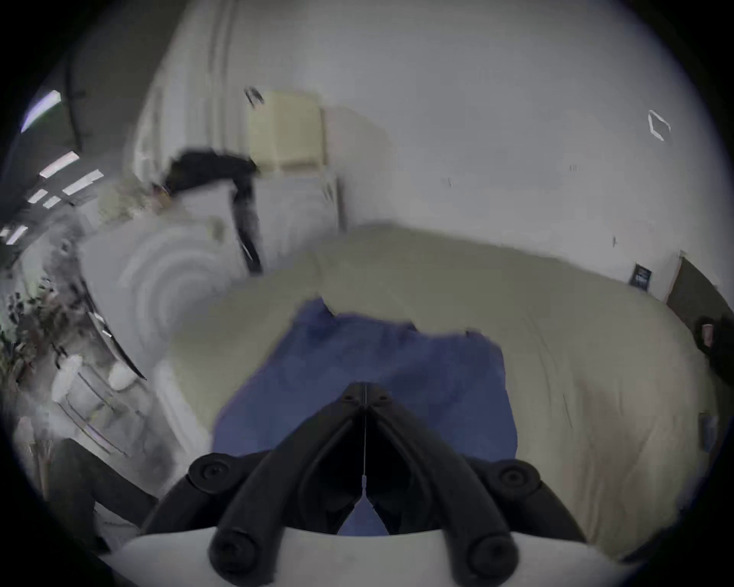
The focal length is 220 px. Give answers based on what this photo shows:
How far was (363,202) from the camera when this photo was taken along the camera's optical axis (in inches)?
47.29

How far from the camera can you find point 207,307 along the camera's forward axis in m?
0.458

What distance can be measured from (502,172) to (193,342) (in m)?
1.255

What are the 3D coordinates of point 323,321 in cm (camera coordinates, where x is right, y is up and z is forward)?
(-8.4, -5.2, 40.9)

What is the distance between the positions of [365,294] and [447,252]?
0.371 metres

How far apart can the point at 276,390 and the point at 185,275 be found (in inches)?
19.98

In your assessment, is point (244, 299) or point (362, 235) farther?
point (362, 235)

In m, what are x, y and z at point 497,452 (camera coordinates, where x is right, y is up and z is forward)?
(0.153, -0.187, 0.181)

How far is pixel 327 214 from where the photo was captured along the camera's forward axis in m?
1.068

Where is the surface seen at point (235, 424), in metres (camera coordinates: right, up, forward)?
(-0.184, -0.181, 0.231)

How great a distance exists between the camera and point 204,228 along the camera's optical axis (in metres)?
0.525

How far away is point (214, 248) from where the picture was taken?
0.575 m

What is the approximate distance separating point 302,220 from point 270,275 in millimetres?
441

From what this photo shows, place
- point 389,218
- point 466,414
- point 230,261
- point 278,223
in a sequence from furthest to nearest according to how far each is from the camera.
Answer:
point 389,218 → point 278,223 → point 230,261 → point 466,414

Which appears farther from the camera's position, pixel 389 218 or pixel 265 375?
pixel 389 218

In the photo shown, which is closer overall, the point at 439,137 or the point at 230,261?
the point at 230,261

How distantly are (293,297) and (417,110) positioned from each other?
1040mm

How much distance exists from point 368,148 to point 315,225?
52.8cm

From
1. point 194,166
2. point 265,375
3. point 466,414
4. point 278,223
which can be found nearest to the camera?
point 466,414

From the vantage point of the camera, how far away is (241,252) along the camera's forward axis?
677 mm

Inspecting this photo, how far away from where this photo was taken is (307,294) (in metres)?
0.497

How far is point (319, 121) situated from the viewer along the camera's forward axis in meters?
0.949

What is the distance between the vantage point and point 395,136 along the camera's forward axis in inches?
36.01
